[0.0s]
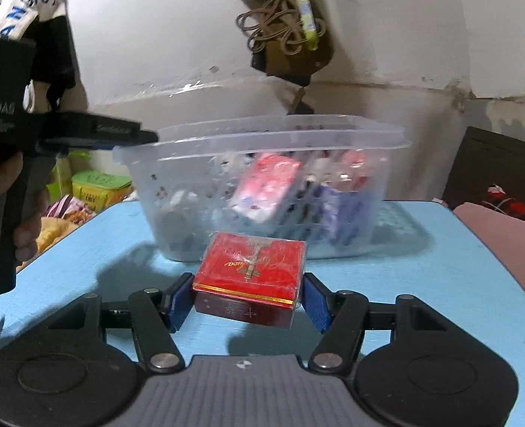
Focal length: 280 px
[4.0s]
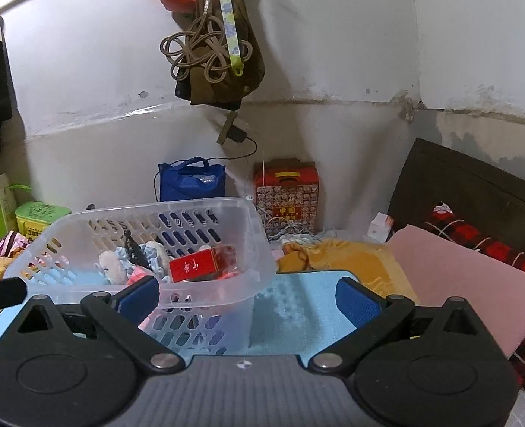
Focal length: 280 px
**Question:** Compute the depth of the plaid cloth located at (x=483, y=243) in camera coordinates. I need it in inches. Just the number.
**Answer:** 24.6

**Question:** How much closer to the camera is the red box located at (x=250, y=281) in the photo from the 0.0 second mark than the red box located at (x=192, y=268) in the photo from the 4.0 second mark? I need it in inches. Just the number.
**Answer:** 5.6

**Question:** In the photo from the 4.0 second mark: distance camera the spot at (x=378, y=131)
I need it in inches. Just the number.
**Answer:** 43.5

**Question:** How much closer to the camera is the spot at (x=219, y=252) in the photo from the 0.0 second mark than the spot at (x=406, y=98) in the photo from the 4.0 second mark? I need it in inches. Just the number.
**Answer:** 36.3

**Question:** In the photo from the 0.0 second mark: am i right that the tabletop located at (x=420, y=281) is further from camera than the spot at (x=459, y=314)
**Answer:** Yes.

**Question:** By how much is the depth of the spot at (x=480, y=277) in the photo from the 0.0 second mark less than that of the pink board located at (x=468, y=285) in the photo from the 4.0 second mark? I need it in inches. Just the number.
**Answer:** 13.7

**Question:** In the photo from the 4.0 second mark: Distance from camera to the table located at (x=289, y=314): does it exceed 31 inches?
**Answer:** No.

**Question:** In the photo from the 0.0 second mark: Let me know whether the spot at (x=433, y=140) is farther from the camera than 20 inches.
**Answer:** Yes.

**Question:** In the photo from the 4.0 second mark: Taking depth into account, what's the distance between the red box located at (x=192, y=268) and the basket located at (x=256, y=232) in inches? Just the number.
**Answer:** 2.8

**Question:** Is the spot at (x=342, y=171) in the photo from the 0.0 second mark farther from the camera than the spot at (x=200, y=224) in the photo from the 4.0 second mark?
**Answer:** No.

